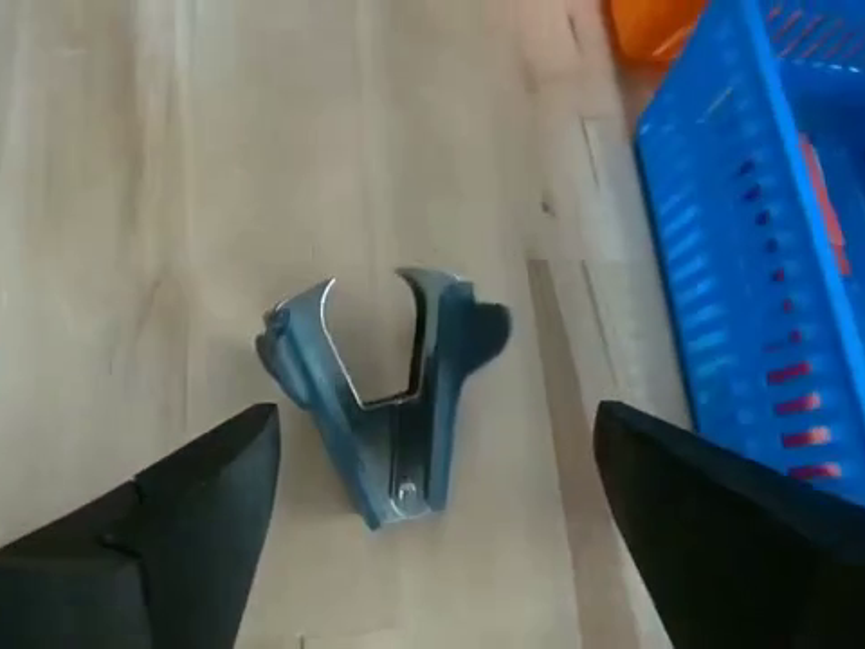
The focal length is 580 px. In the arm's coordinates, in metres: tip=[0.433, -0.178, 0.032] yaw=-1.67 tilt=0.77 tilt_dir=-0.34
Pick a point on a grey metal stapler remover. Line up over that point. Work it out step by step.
Grey metal stapler remover: at (420, 444)
Going straight down, the gripper lands at: (421, 442)
Gap right in the image ~ 0.000 m
Gap up in the image ~ -0.001 m
Image right, in the arm's axes = (cos(yaw), sin(yaw)) = (cos(-1.67), sin(-1.67)) = (-0.099, -0.995)
Image up, in the arm's axes = (-sin(yaw), cos(yaw)) = (0.995, -0.099)
Move = gap right * image right + gap up * image up = 0.000 * (-0.099, -0.995) + (-0.001) * (0.995, -0.099) = (-0.001, 0.000) m
Goal = tip + move = (0.433, -0.178) + (-0.001, 0.000) = (0.432, -0.178) m
Length of the move = sqrt((-0.001)**2 + 0.000**2) = 0.001 m
Lined up before the move (within 0.02 m)? 0.001 < 0.02, so yes
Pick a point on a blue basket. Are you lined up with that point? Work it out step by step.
Blue basket: at (788, 271)
Going straight down, the gripper lands at: (421, 442)
Gap right in the image ~ 0.074 m
Gap up in the image ~ 0.034 m
Image right, in the arm's axes = (cos(yaw), sin(yaw)) = (cos(-1.67), sin(-1.67)) = (-0.099, -0.995)
Image up, in the arm's axes = (-sin(yaw), cos(yaw)) = (0.995, -0.099)
Move = gap right * image right + gap up * image up = 0.074 * (-0.099, -0.995) + 0.034 * (0.995, -0.099) = (0.027, -0.077) m
Goal = tip + move = (0.433, -0.178) + (0.027, -0.077) = (0.460, -0.255) m
Length of the move = sqrt(0.027**2 + (-0.077)**2) = 0.082 m
Lined up (within 0.02 m)? 0.082 >= 0.02, so no
